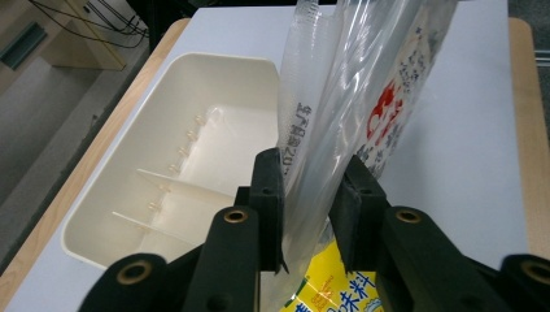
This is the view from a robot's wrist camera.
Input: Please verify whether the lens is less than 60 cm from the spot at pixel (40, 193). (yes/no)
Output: No
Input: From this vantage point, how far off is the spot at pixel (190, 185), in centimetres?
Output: Approx. 27.1 cm
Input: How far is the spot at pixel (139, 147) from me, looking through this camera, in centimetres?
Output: Approx. 29.5 cm
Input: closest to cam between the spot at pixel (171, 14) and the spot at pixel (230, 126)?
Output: The spot at pixel (230, 126)
